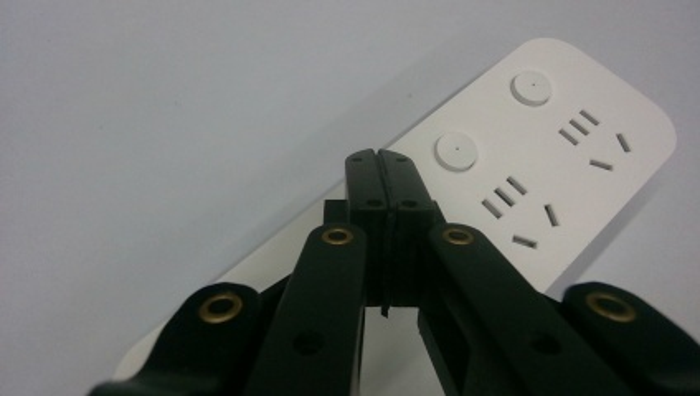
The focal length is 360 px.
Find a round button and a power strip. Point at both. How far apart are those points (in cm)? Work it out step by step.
Round button: at (454, 150), depth ≈ 12.4 cm
Power strip: at (570, 155), depth ≈ 12.6 cm
Gap across the image ≈ 4.2 cm
Depth gap = 12.6 − 12.4 = 0.2 cm
Straight-line distance = √(gap across the image² + depth gap²) = √(4.2² + 0.2²) = 4.2 cm
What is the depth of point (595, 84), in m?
0.138
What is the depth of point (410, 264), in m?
0.085
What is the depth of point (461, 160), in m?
0.123
